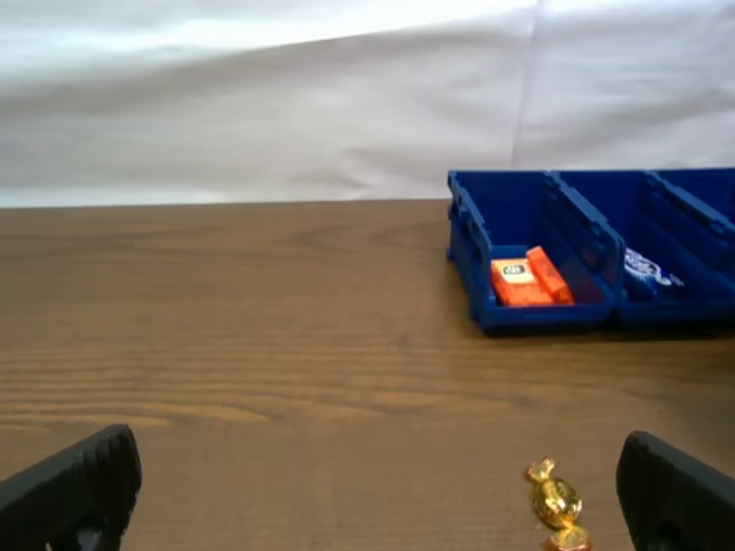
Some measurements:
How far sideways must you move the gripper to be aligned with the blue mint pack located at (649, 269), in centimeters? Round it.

right by 22 cm

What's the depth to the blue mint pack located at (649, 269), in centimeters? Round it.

approximately 42 cm

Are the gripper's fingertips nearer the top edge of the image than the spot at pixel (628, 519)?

yes

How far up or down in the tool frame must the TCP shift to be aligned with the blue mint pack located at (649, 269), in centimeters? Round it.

down by 11 cm

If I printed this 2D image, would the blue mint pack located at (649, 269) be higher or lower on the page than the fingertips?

higher

